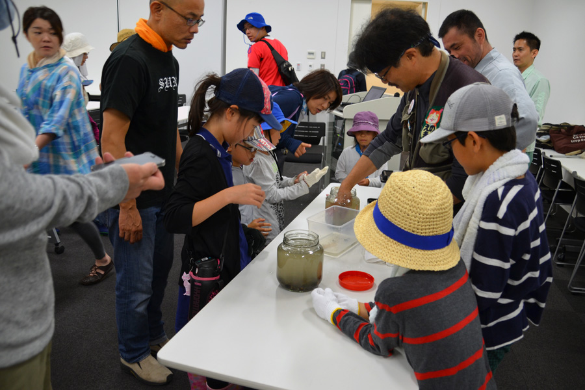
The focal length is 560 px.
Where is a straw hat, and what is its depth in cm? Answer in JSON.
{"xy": [411, 223], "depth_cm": 118.2}
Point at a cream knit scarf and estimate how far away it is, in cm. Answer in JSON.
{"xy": [479, 197], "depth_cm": 131.9}
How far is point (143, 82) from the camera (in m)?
1.702
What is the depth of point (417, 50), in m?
1.680
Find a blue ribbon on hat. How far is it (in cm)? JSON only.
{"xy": [410, 236], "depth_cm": 118.9}
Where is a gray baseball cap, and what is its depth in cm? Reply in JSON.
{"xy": [474, 112], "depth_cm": 132.9}
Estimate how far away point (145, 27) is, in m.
1.746
